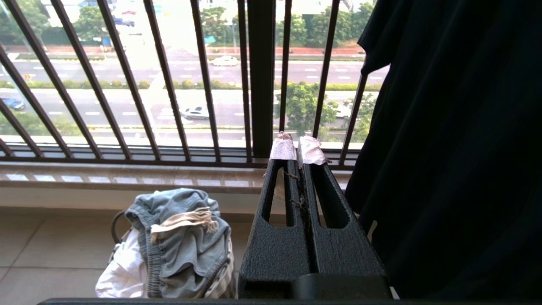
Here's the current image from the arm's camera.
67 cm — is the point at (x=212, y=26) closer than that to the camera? no
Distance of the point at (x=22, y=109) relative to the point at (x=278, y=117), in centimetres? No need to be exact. 111 cm
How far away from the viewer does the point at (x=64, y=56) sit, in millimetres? 1012 mm
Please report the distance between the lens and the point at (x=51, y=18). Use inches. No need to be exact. 36 in
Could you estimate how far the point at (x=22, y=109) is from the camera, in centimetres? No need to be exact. 116 cm
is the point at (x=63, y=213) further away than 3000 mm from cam no
